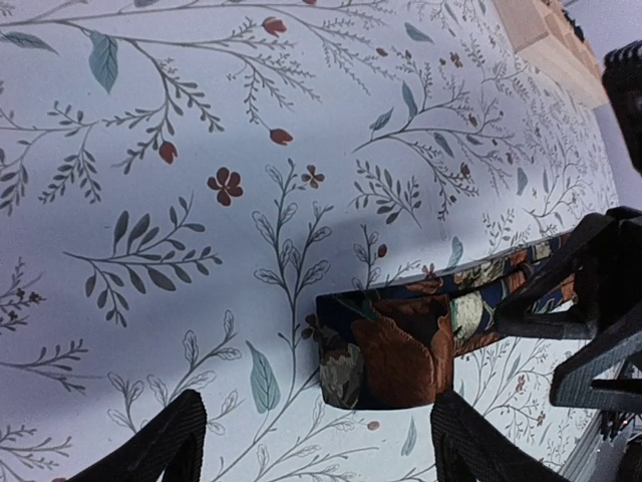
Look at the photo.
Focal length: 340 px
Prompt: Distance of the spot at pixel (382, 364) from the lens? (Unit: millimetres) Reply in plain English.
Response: 126 mm from the camera.

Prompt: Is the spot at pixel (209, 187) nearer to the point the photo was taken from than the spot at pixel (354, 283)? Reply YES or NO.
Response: YES

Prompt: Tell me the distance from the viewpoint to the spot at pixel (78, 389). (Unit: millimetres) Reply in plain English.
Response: Roughly 108 mm from the viewpoint.

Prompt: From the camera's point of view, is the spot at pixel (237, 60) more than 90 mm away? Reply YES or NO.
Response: YES

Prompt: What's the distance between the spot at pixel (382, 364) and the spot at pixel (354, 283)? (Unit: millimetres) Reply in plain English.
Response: About 56 mm.

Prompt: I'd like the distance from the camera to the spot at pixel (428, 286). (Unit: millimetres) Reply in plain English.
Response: About 191 mm.

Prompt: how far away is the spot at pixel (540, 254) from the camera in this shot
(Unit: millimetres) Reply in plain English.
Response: Maybe 267 mm.

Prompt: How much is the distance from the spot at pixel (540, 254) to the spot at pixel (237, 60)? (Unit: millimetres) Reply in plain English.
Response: Close to 289 mm.

